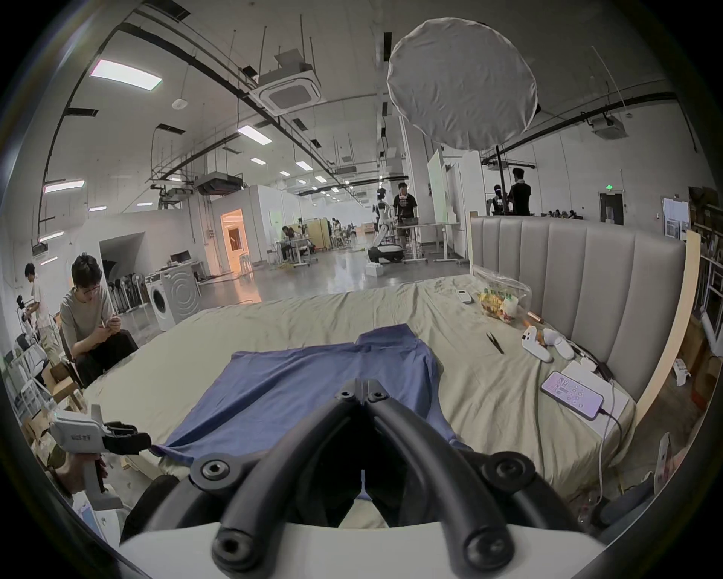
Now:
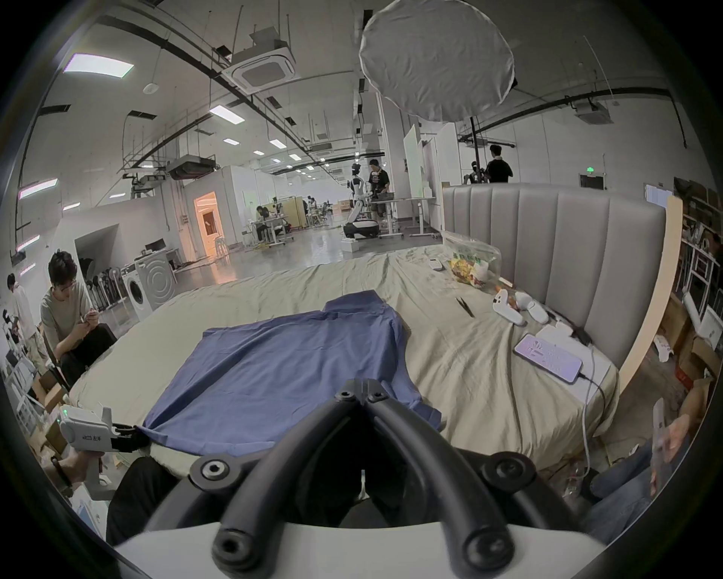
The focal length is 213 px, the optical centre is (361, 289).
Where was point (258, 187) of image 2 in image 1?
[284, 207]
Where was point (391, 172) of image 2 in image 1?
[415, 196]
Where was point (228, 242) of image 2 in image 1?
[253, 259]
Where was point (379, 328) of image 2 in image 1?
[413, 364]
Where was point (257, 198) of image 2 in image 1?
[283, 218]
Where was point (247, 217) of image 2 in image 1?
[272, 236]
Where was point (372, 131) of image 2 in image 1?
[396, 155]
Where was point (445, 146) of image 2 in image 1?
[468, 170]
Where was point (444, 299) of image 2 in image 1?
[474, 334]
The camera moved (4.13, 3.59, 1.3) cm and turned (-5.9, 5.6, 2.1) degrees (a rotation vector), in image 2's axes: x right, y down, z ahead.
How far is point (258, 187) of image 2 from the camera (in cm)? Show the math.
Match in image 1: (284, 207)
Lens distortion: too large to triangulate
Estimated depth: about 662.5 cm
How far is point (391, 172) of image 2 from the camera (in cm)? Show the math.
Match in image 1: (415, 196)
Lens distortion: too large to triangulate
Estimated depth: about 528.9 cm
